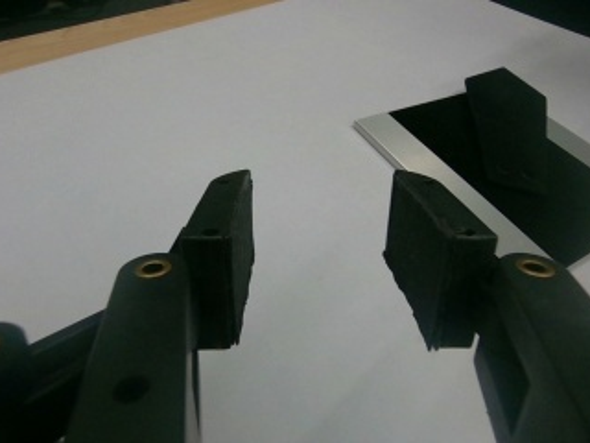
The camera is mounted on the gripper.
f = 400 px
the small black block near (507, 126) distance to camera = 29.7 cm
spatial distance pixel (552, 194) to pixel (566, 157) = 5.3 cm
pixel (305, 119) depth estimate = 29.2 cm
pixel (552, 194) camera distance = 26.7 cm
